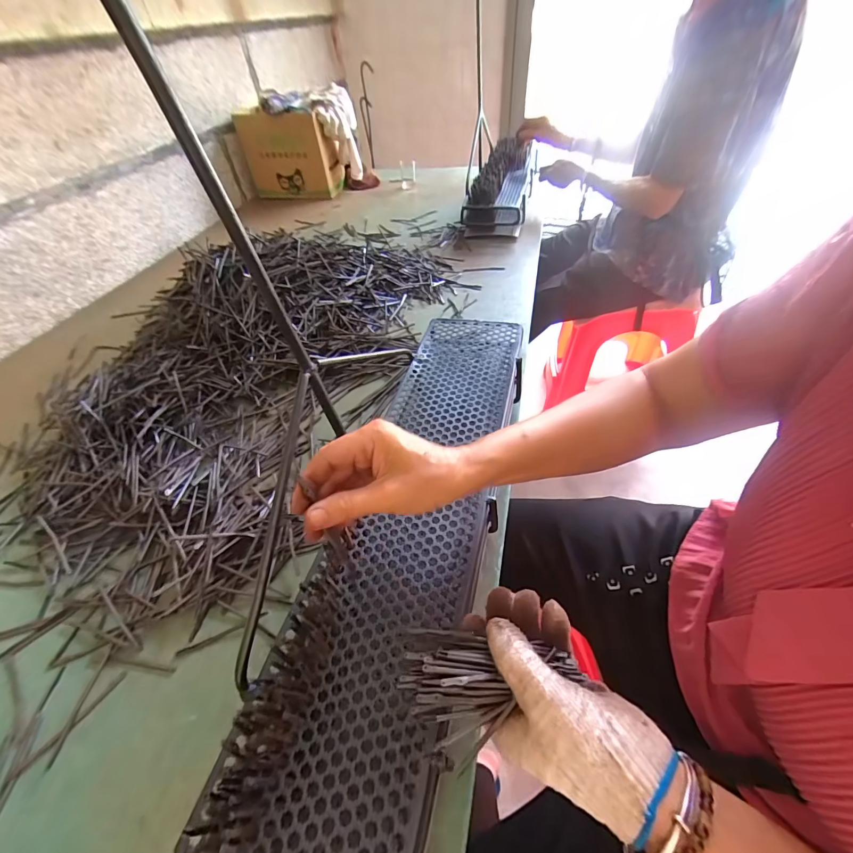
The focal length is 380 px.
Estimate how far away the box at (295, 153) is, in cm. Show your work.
Opposite edges: (232, 115), (341, 190)
Actual span ≈ 45.2 cm
Span in pixels = √((341 - 232)² + (190 - 115)²) = 132 px
Distance = focal length · actual span / span in pixels = 380 · 45.2 / 132 = 130.1 cm
